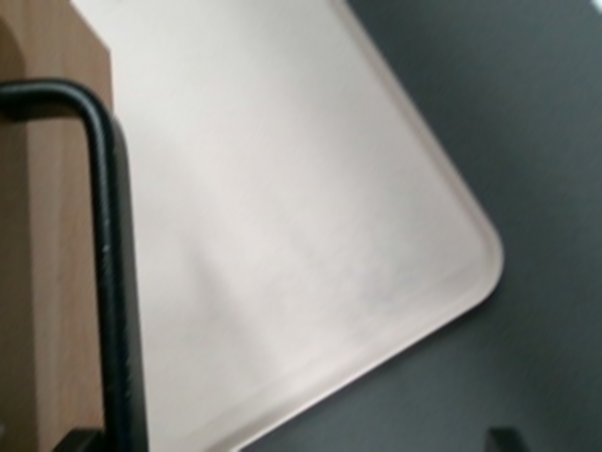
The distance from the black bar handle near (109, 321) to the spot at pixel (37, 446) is 4.6 centimetres.
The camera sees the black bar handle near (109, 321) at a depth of 14.7 centimetres.
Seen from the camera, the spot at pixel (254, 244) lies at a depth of 43.1 centimetres.
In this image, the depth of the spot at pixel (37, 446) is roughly 16.6 centimetres.
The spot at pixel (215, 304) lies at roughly 42.7 centimetres from the camera.
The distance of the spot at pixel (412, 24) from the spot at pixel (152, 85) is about 18.7 centimetres.
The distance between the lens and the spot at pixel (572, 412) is 39.7 centimetres.
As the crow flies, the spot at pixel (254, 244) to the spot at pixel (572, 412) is 23.0 centimetres.
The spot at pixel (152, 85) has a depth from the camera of 45.4 centimetres.
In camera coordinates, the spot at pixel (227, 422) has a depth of 41.4 centimetres.
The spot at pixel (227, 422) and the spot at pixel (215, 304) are 7.6 centimetres apart.
